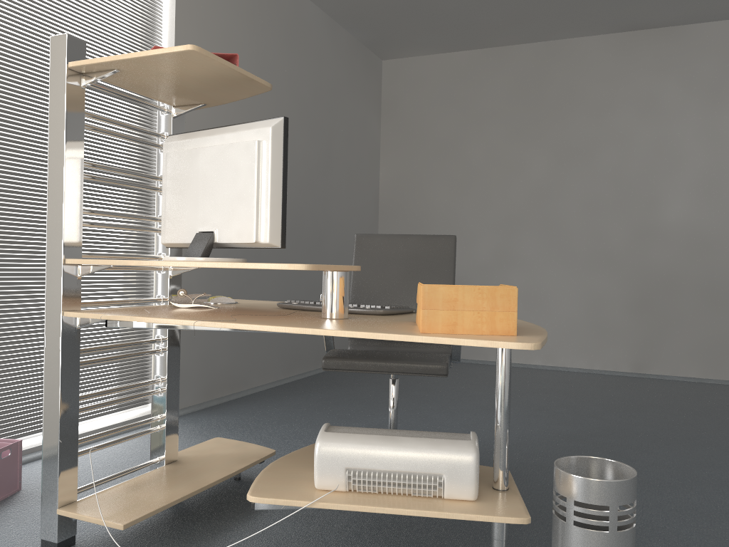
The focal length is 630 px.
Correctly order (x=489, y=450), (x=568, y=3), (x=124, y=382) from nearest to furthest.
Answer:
(x=489, y=450) → (x=124, y=382) → (x=568, y=3)

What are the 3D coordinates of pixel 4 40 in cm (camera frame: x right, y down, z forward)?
(-154, -100, 270)

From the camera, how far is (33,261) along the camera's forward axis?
2.86 meters

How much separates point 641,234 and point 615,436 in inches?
101

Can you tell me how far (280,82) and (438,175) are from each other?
6.89 ft

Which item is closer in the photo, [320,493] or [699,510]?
[320,493]

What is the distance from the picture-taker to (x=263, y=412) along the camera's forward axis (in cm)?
379

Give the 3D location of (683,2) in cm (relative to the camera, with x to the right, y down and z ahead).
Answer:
(246, -209, 488)

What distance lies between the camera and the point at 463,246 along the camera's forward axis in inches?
239

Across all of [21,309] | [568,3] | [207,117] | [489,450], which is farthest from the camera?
[568,3]

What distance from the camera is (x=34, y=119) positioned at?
2.84 metres

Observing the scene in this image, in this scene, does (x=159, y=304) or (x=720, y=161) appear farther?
(x=720, y=161)

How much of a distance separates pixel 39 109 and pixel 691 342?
5.04 m

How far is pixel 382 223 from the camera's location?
641 centimetres

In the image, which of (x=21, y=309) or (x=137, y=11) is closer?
(x=21, y=309)

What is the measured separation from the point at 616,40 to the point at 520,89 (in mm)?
897

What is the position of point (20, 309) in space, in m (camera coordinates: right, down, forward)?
(-1.53, 0.16, 2.80)

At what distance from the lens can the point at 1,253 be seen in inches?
107

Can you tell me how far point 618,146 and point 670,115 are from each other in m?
0.48

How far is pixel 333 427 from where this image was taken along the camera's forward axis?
1762mm

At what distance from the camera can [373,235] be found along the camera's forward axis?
301 cm

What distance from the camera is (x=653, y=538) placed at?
6.95 ft

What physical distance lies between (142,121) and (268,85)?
170cm
